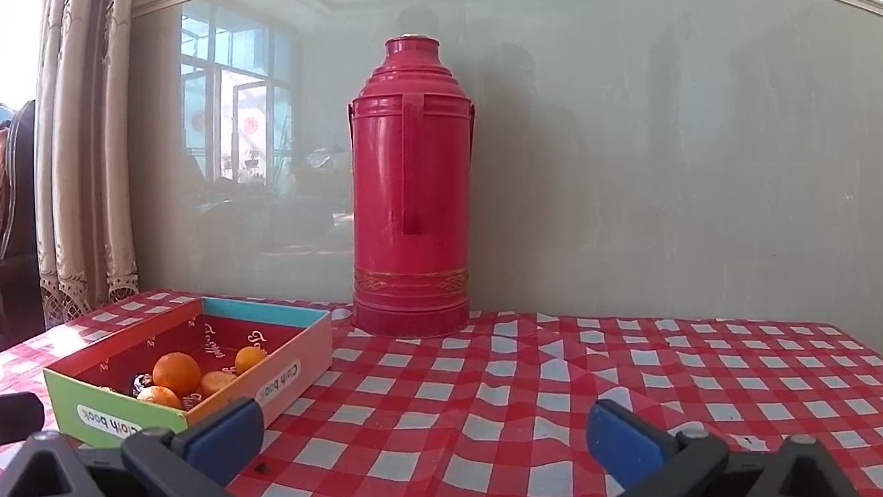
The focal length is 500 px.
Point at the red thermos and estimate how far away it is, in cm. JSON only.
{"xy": [411, 192], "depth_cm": 54.3}
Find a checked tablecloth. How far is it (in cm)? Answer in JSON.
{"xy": [507, 407], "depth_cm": 41.7}
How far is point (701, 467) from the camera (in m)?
0.073
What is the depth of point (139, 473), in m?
0.071
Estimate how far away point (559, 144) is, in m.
0.664
